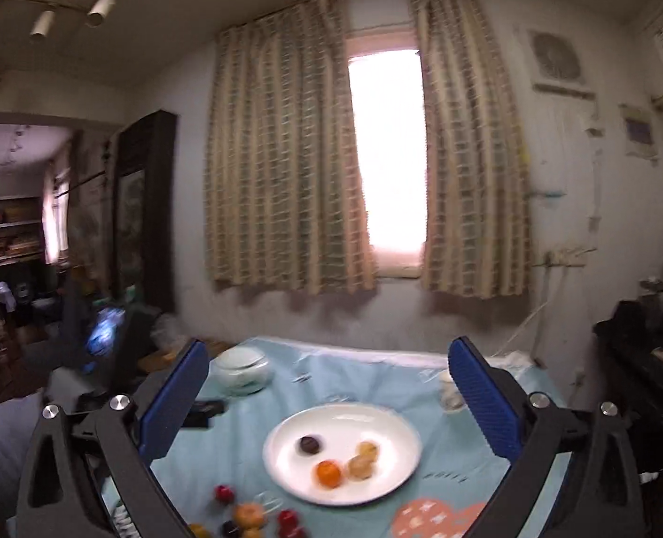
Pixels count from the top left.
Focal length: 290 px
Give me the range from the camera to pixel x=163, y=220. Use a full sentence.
The camera depth at pixel x=163, y=220 is 152.6 cm.

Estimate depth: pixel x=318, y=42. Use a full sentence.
Looking through the camera, pixel x=318, y=42 is about 108.1 cm away.

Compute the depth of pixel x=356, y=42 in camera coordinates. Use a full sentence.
The distance between the camera and pixel x=356, y=42 comes out to 105.1 cm.

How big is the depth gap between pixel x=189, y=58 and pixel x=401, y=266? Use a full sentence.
The additional distance from the camera to pixel x=189, y=58, beyond pixel x=401, y=266, is 23.9 cm.

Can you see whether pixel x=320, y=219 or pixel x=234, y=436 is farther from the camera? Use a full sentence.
Between pixel x=320, y=219 and pixel x=234, y=436, the greater distance from the camera belongs to pixel x=320, y=219.

